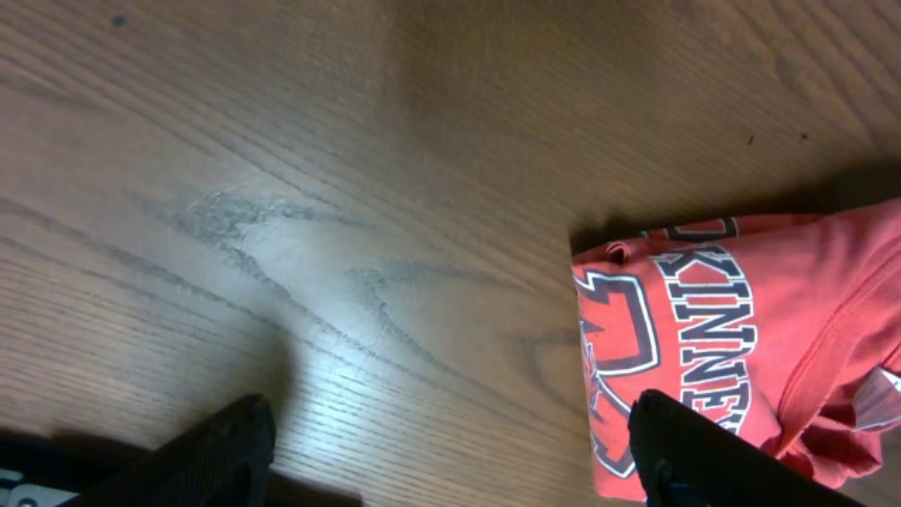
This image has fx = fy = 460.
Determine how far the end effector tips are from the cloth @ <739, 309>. roughly 21.3 centimeters
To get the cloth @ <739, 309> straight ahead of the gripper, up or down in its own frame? down
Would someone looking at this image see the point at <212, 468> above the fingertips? no
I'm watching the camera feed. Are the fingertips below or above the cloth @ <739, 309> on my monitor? below
